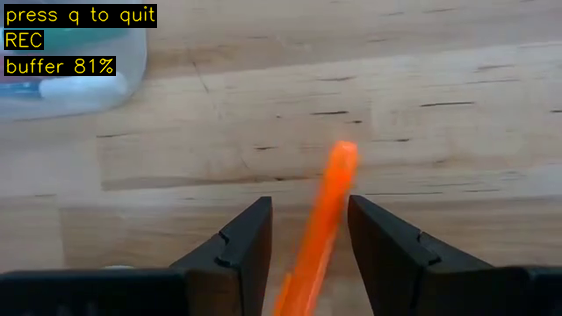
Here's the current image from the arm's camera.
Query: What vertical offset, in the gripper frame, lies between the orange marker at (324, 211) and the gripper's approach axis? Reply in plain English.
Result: Moving 0.4 centimetres down aligns it.
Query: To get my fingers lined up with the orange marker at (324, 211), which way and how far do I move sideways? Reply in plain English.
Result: Close to 0.4 centimetres right.
